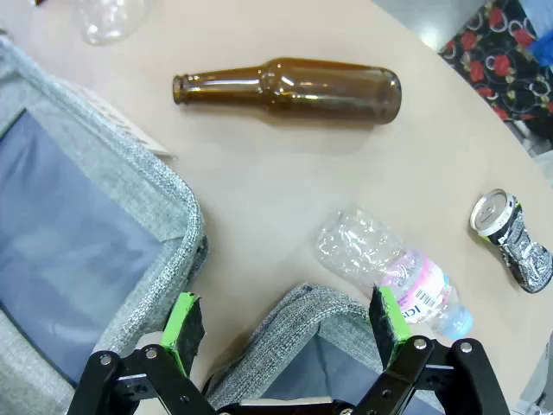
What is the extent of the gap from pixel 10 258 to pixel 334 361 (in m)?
0.315

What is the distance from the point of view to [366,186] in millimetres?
284

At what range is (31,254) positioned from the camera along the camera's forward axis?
0.734ft

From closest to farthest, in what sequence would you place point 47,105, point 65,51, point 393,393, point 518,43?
point 393,393
point 47,105
point 65,51
point 518,43

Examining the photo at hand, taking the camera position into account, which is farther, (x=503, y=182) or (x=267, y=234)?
(x=503, y=182)

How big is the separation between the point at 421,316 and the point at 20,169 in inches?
15.26

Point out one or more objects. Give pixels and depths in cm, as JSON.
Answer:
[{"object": "squashed plastic bottle", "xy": [389, 269], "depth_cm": 23.2}, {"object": "black-and-silver can", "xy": [511, 238], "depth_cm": 25.4}]

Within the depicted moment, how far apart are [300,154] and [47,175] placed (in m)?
0.238

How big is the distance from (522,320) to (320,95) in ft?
1.201

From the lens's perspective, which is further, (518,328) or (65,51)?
(518,328)

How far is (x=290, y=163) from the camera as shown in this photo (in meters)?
0.275

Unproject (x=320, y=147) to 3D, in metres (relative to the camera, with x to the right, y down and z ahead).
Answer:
(0.040, -0.061, 0.281)

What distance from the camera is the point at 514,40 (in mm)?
460

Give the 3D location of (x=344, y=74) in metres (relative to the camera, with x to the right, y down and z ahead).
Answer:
(0.057, -0.117, 0.243)

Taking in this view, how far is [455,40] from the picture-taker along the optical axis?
0.633 m

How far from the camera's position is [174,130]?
0.264m

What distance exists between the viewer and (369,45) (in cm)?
30.7

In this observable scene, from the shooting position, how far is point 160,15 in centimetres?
27.6
